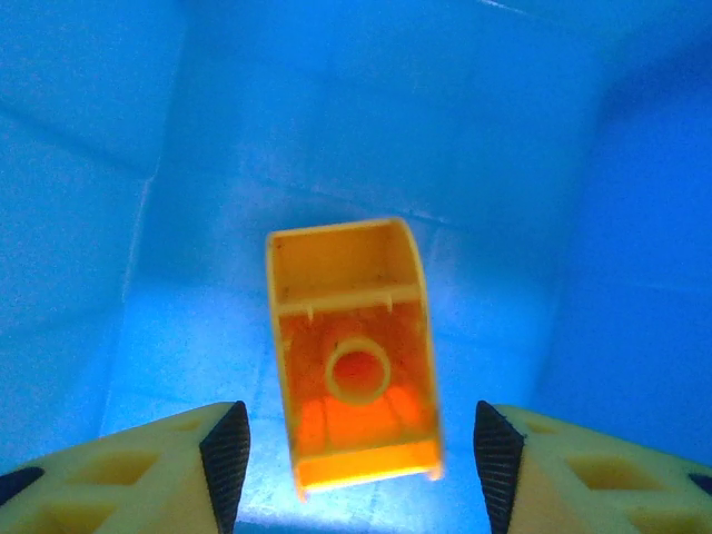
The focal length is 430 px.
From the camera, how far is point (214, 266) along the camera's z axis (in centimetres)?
12.4

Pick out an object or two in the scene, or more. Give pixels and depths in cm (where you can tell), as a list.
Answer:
- orange lego (354,356)
- blue floor (501,167): 12.9 cm

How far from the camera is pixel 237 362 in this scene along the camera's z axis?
0.418ft

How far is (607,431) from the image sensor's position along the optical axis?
10.7cm

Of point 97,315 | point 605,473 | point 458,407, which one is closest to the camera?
point 605,473

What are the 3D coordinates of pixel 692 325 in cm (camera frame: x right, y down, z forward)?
(7.1, 1.2, 9.0)

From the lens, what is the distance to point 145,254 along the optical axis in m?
0.12

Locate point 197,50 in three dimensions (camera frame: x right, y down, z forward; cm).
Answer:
(-4.4, -6.0, 12.0)

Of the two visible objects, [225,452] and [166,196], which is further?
[166,196]

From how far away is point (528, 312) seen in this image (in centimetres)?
13.4

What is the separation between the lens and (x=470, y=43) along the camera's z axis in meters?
0.12

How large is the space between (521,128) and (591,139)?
23 millimetres

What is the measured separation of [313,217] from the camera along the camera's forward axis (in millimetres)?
126

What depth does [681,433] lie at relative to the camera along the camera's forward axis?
8.7 centimetres

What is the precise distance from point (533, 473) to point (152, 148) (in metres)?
0.12

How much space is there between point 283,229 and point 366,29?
0.203 feet

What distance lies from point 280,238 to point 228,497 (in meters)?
0.06

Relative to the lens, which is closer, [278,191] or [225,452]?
[225,452]
